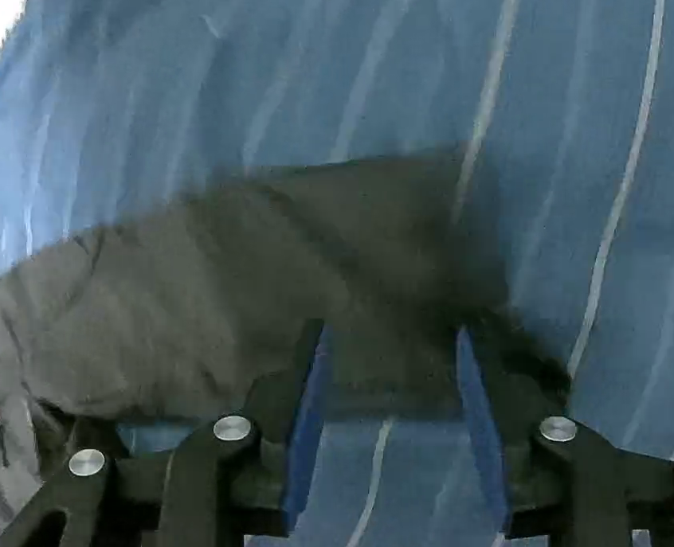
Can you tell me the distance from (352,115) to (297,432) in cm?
18.0

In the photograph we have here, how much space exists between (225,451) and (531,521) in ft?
0.18

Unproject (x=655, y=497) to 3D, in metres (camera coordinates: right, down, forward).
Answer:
(0.053, 0.041, 0.066)

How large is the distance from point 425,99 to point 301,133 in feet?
0.22

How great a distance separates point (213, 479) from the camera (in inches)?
2.97

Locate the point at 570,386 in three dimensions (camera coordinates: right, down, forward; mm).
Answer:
(99, 51, 192)

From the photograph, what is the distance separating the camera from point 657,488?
6.8 cm

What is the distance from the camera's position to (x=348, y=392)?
0.23 meters

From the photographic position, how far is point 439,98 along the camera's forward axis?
213 mm

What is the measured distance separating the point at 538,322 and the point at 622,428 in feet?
0.21

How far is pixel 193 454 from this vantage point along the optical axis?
3.19 inches

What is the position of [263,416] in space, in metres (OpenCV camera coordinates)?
(-0.014, 0.027, 0.092)

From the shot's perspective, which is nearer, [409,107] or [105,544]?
[105,544]

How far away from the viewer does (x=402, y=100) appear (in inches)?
8.71

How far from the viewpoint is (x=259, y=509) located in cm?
7.5

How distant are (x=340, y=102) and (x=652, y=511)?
21.9 centimetres

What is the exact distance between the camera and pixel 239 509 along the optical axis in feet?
0.25

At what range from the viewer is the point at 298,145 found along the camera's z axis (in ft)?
0.81
